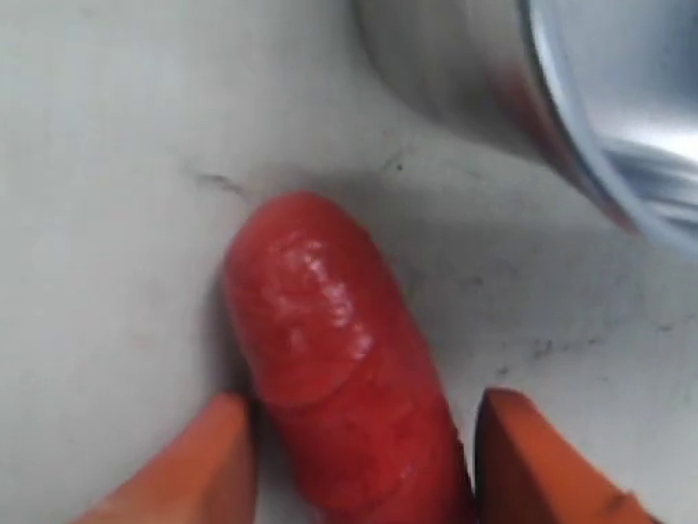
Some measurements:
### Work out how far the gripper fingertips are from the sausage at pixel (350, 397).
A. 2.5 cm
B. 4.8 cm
A. 2.5 cm

